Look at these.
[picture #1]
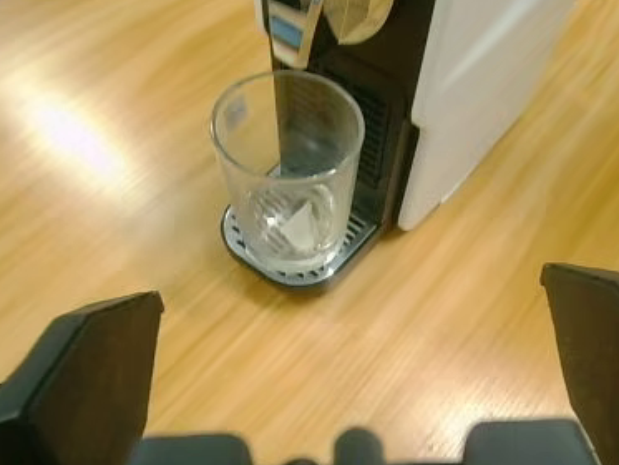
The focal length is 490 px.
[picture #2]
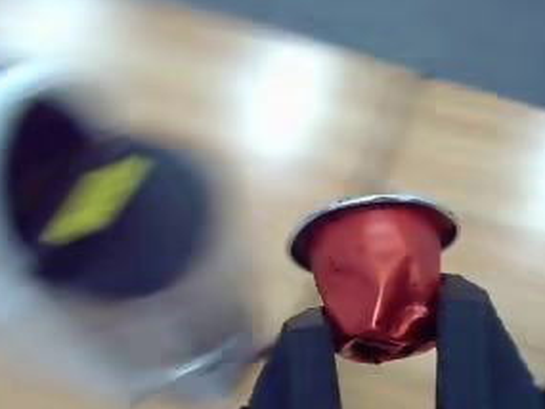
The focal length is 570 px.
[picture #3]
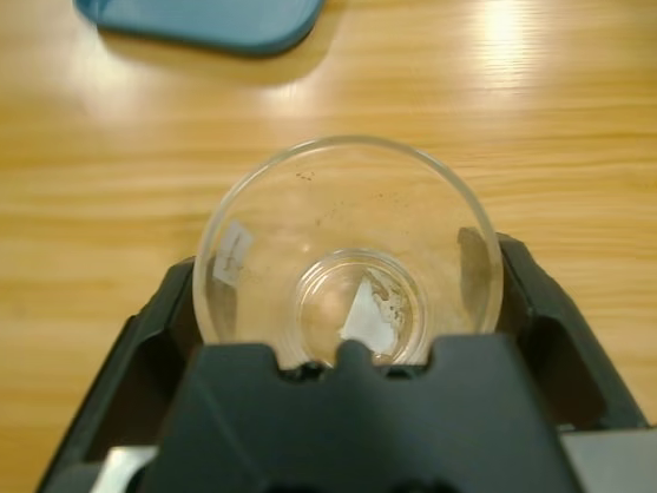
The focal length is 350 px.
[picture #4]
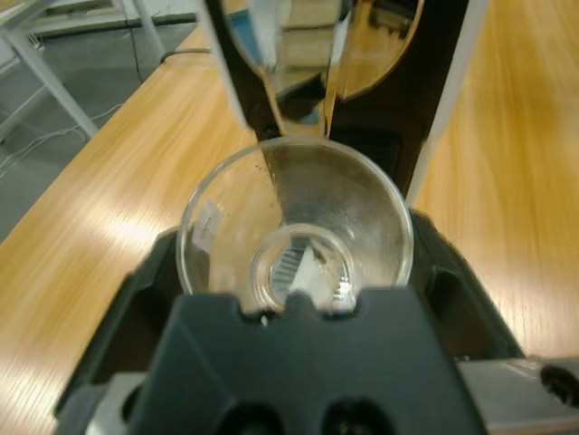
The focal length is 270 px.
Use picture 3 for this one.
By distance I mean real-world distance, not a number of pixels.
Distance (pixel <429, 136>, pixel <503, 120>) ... 3.9 centimetres
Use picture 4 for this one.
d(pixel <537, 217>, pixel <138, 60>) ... 292.5 centimetres
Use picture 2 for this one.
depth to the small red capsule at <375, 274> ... 10.9 centimetres
